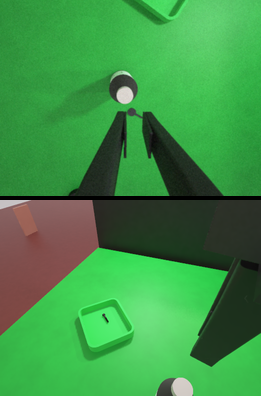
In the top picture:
**Question:** Compare the depth of the bottle @ <123, 91> and the key @ <133, 113>; which is closer to the camera?
**Answer:** The bottle is closer to the camera.

**Question:** Compare the depth of point <199, 62> and point <149, 3>; which is closer to the camera?
**Answer:** Point <149, 3> is closer to the camera.

**Question:** Compare the depth of point <3, 109> and point <237, 122>; which is closer to the camera?
**Answer:** Point <3, 109> is closer to the camera.

**Question:** Can you estimate how far the bottle @ <123, 91> is from the key @ <133, 113>? A rough figure will do.
**Answer:** 20 cm or so.

